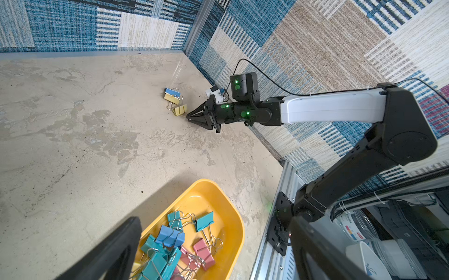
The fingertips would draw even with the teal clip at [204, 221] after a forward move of 18 cm.
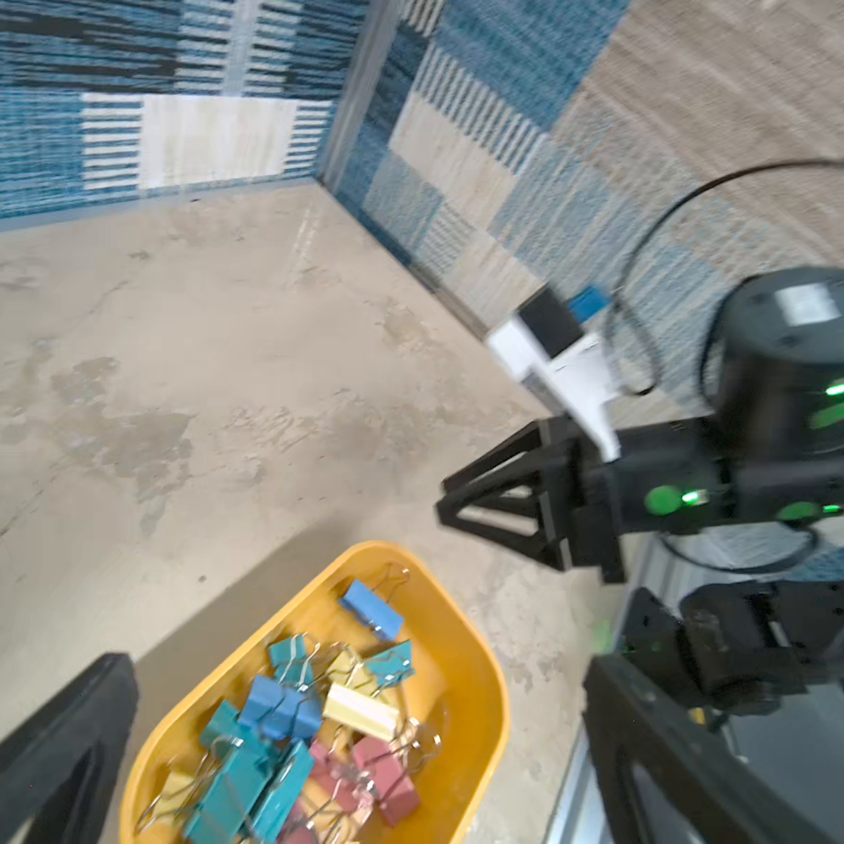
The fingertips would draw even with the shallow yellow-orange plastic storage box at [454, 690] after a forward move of 18 cm.
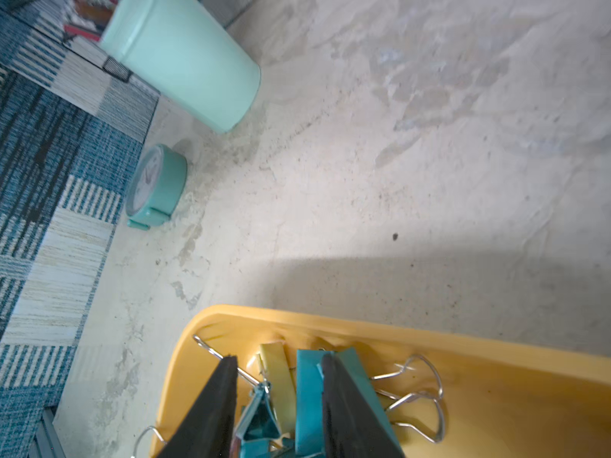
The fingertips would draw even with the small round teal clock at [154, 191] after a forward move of 29 cm.
